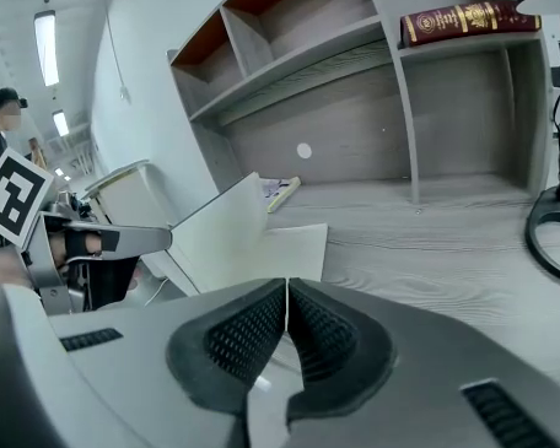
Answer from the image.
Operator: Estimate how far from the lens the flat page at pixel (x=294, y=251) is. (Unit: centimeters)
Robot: approx. 34.0 centimeters
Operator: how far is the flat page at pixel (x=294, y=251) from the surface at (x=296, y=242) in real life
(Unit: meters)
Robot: approx. 0.024 meters
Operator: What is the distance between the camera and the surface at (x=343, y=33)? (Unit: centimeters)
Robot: approx. 19.4 centimeters
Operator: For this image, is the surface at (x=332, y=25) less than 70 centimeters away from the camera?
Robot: yes
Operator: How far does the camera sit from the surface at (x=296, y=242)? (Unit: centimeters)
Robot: approx. 35.8 centimeters
